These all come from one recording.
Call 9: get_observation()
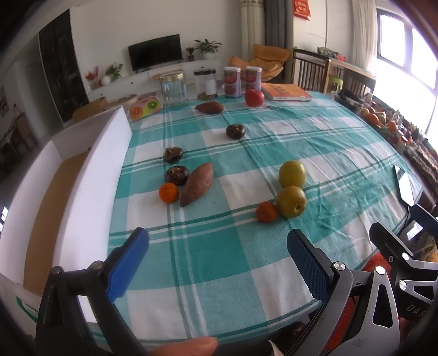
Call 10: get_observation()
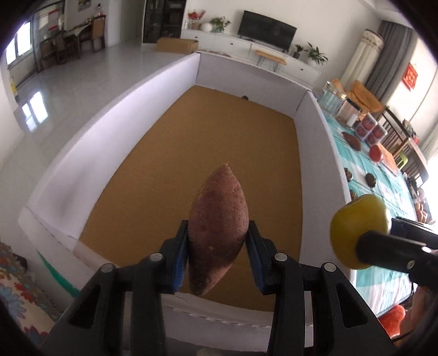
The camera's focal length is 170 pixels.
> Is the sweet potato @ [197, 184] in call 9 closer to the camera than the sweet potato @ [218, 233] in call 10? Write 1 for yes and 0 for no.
0
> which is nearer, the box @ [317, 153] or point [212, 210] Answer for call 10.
point [212, 210]
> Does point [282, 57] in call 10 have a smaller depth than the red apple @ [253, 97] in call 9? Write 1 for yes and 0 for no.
0
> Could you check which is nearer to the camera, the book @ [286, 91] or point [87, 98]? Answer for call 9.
the book @ [286, 91]
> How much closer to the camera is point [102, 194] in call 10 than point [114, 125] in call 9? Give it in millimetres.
140 millimeters
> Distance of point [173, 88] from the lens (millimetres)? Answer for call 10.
287 millimeters
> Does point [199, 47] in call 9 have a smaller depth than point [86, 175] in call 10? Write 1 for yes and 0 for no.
0
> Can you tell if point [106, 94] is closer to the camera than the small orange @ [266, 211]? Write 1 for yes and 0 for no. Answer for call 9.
0
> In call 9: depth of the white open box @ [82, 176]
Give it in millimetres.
192 millimeters
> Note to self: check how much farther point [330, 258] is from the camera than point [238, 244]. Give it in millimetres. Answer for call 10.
38 millimeters
